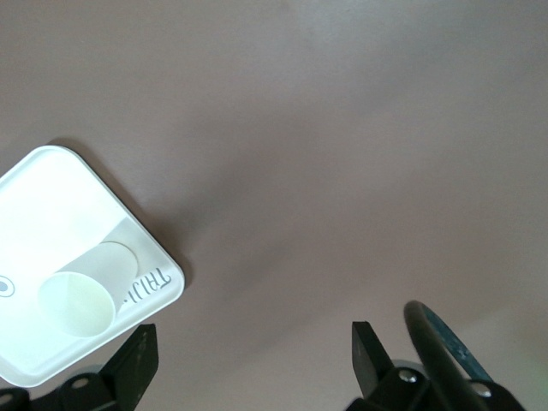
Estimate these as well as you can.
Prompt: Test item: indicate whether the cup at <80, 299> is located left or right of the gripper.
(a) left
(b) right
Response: (a) left

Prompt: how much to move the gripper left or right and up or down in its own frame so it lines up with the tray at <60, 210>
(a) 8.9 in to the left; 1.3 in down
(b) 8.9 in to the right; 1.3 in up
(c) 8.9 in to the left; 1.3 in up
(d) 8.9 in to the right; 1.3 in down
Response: (c) 8.9 in to the left; 1.3 in up

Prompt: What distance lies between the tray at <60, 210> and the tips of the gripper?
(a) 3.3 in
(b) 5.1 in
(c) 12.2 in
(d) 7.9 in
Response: (c) 12.2 in

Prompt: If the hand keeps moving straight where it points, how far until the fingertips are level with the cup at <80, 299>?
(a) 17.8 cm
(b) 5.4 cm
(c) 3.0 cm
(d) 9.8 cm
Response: (a) 17.8 cm

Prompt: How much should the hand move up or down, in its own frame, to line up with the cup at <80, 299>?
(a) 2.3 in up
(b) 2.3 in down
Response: (b) 2.3 in down

